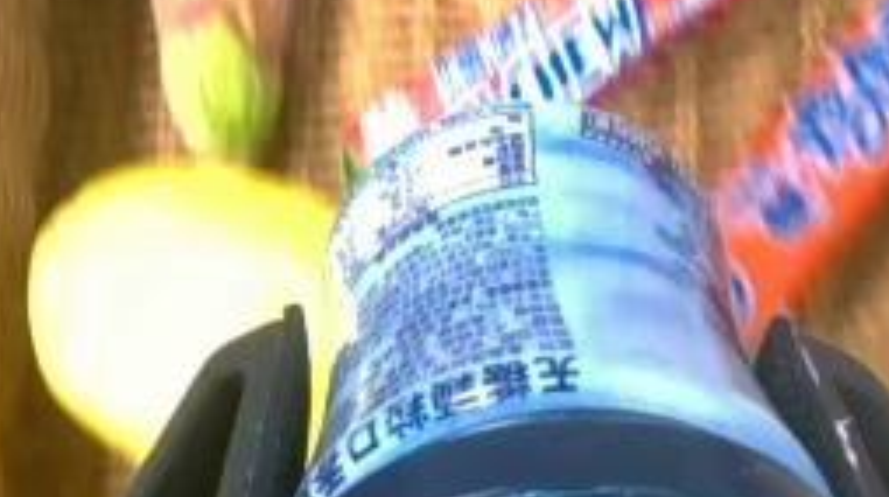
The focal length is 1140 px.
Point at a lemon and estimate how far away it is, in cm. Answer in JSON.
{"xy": [183, 246], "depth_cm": 20.5}
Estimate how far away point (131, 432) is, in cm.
20.7
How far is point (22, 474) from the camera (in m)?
0.249
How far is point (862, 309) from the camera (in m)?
0.249
